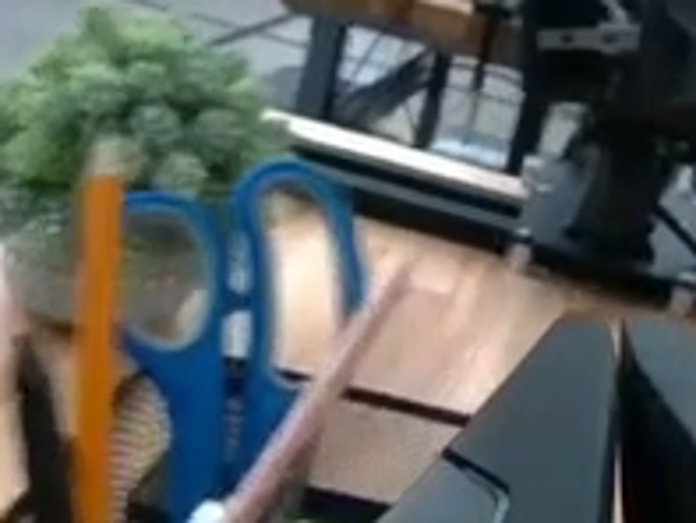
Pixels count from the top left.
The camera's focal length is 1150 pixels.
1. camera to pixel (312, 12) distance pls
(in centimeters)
Looks like 196.1 centimeters.
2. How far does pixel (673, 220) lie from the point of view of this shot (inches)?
Depth: 29.5 inches.
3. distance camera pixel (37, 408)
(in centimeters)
Close to 27.5 centimeters.
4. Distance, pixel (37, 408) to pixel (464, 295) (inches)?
About 16.7 inches, straight-line.
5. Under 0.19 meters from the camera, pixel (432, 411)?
no
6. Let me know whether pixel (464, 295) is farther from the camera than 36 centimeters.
yes
